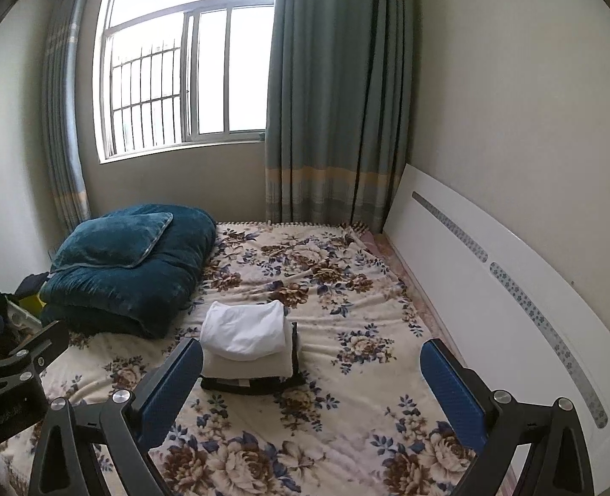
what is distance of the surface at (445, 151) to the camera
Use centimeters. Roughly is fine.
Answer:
116 cm
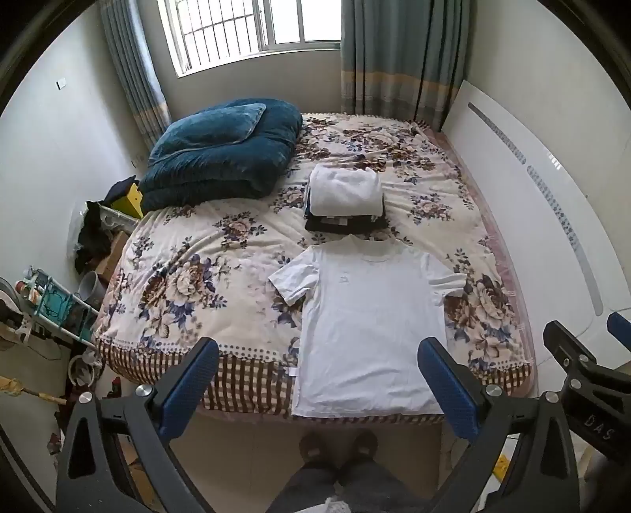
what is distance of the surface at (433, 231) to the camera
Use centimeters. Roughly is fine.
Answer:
91 cm
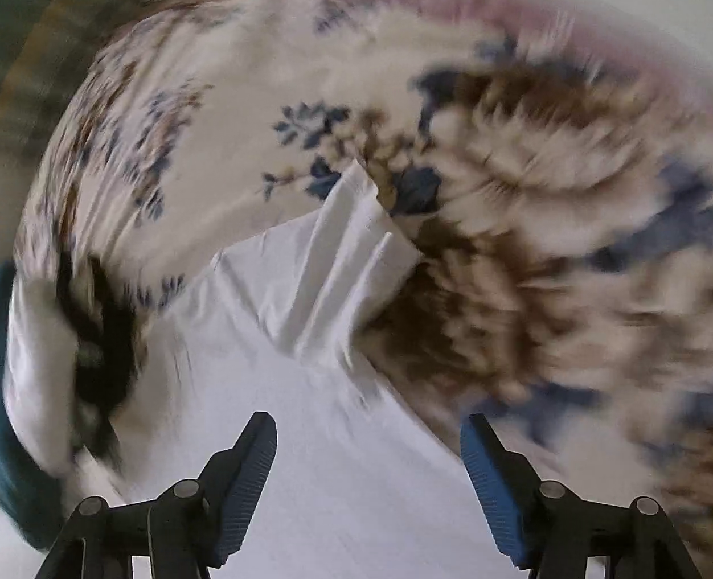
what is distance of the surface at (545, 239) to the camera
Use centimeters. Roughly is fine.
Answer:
21 cm
